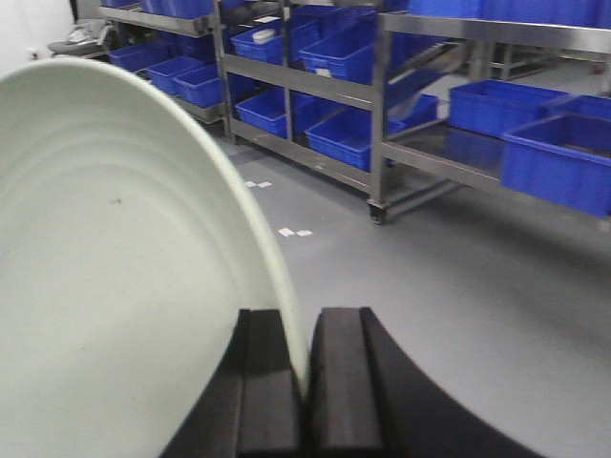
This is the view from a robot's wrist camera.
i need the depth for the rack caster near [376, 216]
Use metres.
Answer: about 2.099m
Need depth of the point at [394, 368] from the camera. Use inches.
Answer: about 3.5in
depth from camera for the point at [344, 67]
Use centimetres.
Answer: about 207.3cm
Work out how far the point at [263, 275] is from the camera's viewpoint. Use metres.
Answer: about 0.133m
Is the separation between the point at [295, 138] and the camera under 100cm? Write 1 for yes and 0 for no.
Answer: 0
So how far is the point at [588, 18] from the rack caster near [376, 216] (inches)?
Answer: about 41.8in
